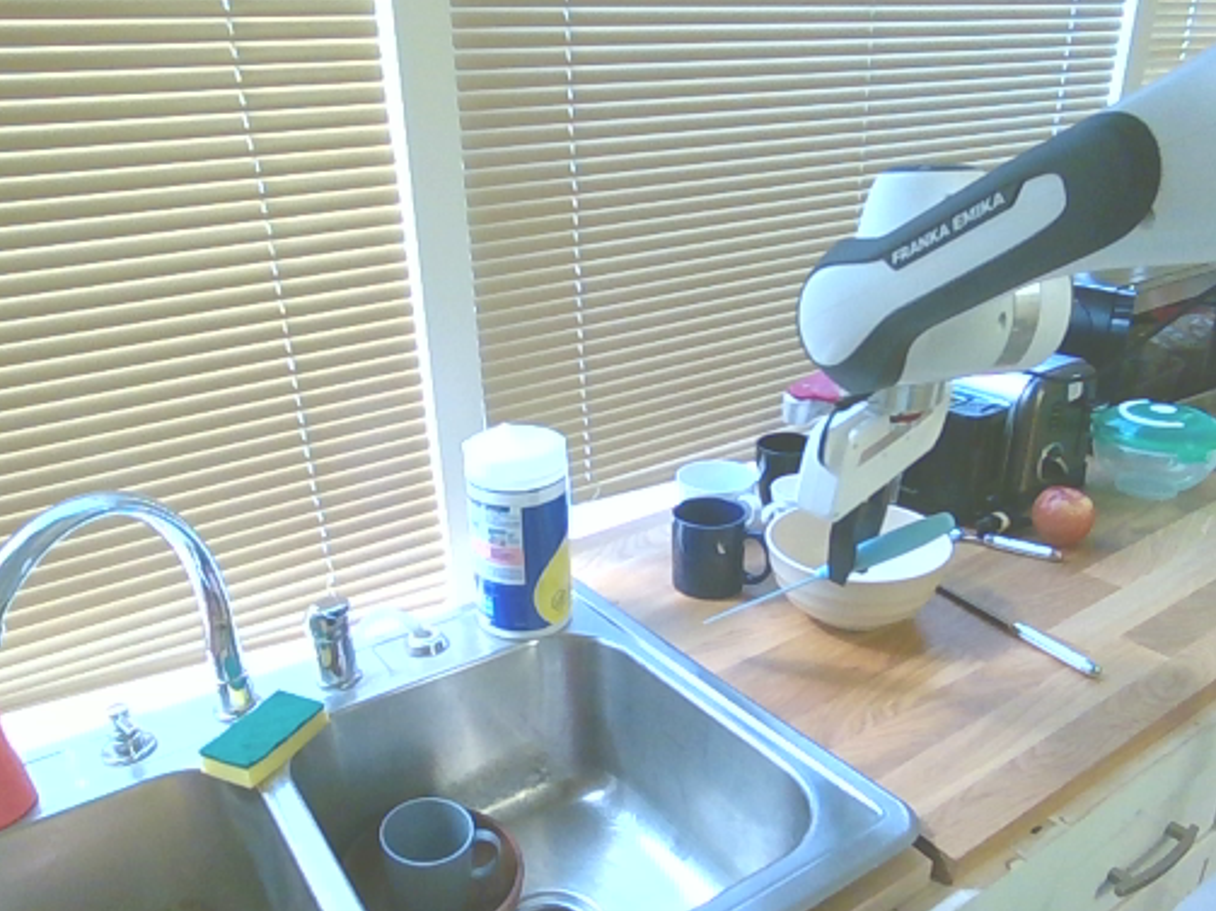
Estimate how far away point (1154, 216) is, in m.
0.440
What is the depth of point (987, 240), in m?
0.502
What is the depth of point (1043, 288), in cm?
60.9
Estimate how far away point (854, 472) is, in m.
0.740
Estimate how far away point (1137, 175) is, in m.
0.435
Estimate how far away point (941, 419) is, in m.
0.840
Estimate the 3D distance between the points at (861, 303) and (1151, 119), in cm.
17.9
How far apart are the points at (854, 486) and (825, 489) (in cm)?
3.7
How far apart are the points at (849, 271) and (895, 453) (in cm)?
24.3
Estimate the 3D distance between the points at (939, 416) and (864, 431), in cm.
15.1
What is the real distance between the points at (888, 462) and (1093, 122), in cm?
36.5
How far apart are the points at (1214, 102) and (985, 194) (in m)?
0.104
